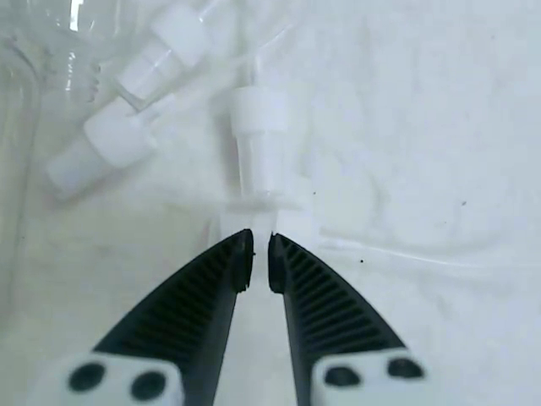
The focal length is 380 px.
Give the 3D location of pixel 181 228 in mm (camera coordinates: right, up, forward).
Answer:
(-44, -12, 176)

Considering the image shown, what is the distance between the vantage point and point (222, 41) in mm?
181

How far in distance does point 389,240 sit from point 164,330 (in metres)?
0.120

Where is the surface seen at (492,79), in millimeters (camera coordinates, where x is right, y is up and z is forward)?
(108, 62, 191)

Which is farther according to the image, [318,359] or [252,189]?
[252,189]

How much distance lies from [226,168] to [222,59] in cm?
5.2

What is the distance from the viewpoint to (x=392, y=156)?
7.26 inches

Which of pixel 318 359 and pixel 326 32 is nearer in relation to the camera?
pixel 318 359

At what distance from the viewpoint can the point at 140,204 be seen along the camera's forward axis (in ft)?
0.576

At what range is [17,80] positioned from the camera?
0.171m

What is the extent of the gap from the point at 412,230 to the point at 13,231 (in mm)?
181

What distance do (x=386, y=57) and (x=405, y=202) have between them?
7.2 cm

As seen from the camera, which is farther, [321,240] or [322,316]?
[321,240]

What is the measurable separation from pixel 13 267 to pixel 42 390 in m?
0.123

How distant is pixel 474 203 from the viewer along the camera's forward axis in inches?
7.31

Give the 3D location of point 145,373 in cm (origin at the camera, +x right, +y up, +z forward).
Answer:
(-2.5, -3.3, 7.4)

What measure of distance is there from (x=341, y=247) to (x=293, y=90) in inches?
3.09

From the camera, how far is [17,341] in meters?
0.168

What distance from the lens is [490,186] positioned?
187 mm

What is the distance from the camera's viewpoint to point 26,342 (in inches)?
6.62

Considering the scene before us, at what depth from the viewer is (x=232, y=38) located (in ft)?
0.597
